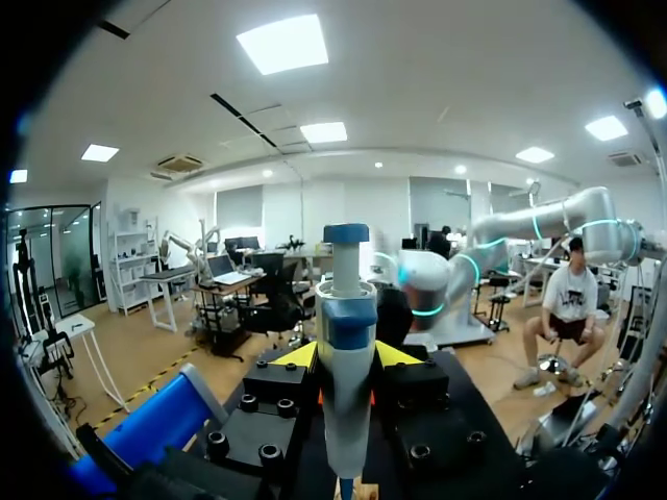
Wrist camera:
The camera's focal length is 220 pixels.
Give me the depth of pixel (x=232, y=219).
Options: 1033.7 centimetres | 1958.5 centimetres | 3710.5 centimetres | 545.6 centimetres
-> 545.6 centimetres
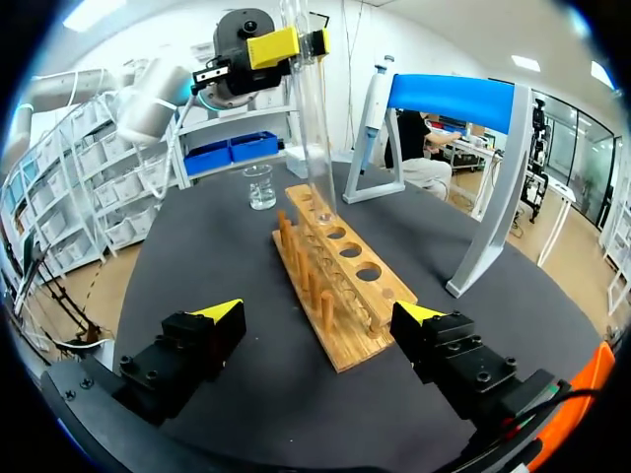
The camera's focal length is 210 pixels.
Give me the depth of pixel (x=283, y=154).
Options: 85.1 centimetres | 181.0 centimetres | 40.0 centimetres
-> 181.0 centimetres
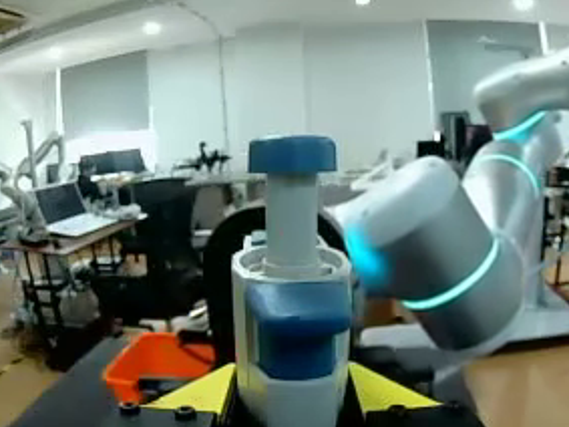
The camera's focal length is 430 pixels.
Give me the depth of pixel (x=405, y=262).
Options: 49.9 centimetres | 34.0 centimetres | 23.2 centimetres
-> 34.0 centimetres
